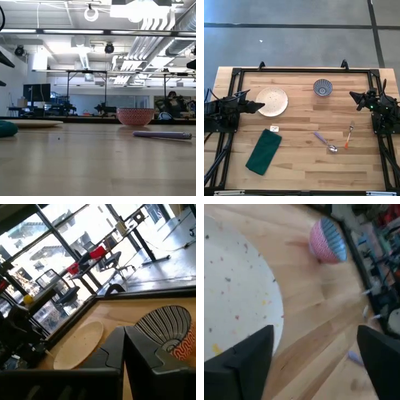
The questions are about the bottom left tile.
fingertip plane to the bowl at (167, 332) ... 213 mm
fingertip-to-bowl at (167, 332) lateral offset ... 107 mm right
